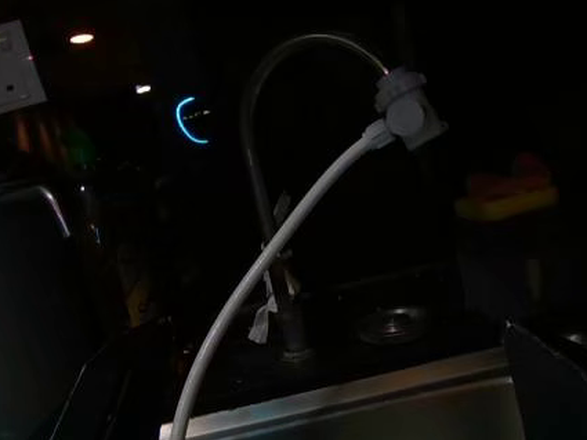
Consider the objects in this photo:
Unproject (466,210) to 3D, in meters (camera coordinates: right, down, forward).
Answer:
(0.160, -0.009, 0.520)

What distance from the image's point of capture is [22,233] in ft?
1.435

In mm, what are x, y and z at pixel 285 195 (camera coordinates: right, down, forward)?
(-8, -24, 550)

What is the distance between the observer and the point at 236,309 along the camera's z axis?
414 mm

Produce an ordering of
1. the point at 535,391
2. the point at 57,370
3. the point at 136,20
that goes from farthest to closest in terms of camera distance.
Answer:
the point at 136,20
the point at 57,370
the point at 535,391

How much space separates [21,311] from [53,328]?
0.098 ft

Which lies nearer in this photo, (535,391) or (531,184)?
(535,391)

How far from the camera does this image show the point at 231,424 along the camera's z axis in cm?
47.3

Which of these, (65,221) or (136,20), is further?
(136,20)

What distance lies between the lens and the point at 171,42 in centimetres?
53.9

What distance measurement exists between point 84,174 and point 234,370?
231 millimetres

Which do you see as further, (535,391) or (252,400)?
(252,400)

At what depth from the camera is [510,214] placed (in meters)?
0.490

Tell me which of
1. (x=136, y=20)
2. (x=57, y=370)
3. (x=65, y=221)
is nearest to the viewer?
(x=65, y=221)

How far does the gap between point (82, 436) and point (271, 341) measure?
1.686 feet

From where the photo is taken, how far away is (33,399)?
0.444 m

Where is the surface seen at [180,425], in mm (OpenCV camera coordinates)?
(-78, 141, 375)

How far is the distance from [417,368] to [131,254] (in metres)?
0.275

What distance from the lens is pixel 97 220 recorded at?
0.493 m

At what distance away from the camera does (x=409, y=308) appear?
55.9 centimetres

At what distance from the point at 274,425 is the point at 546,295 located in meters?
0.269

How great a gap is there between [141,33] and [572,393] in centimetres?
53.2

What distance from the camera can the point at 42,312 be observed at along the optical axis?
446 millimetres
